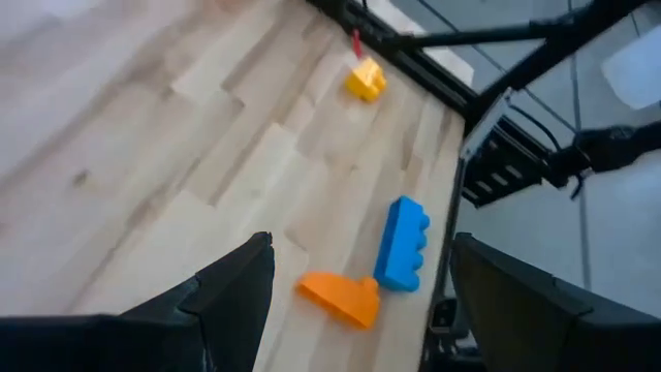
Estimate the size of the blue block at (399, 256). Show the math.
Actual span: about 13.1 cm
Opposite edges: (394, 289), (410, 198)
Span in the image = sqrt((410 - 394)^2 + (289 - 198)^2) = 92 px
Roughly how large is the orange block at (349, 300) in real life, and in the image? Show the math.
Actual span: about 8.9 cm
Opposite edges: (304, 296), (379, 304)
Span in the image = sqrt((379 - 304)^2 + (304 - 296)^2) = 75 px
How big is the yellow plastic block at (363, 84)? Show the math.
Actual span: about 6.6 cm
Opposite edges: (354, 94), (380, 68)
Span in the image = sqrt((380 - 354)^2 + (94 - 68)^2) = 37 px
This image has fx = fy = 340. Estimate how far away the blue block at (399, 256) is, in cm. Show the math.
Distance from the camera = focal length * actual span / span in the image = 340 * 13.1 / 92 = 48.4 cm
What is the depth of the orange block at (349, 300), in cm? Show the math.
Distance from the camera = focal length * actual span / span in the image = 340 * 8.9 / 75 = 40.3 cm
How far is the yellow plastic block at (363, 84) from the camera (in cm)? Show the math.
Distance from the camera = focal length * actual span / span in the image = 340 * 6.6 / 37 = 60.6 cm
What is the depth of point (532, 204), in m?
2.240
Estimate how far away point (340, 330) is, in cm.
39.8
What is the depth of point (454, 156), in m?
0.629
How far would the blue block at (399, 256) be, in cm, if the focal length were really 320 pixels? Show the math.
Distance from the camera = focal length * actual span / span in the image = 320 * 13.1 / 92 = 45.6 cm
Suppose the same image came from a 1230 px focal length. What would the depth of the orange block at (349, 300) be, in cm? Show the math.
Distance from the camera = focal length * actual span / span in the image = 1230 * 8.9 / 75 = 146.0 cm
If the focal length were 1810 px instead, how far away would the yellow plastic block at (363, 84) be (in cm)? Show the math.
Distance from the camera = focal length * actual span / span in the image = 1810 * 6.6 / 37 = 322.9 cm
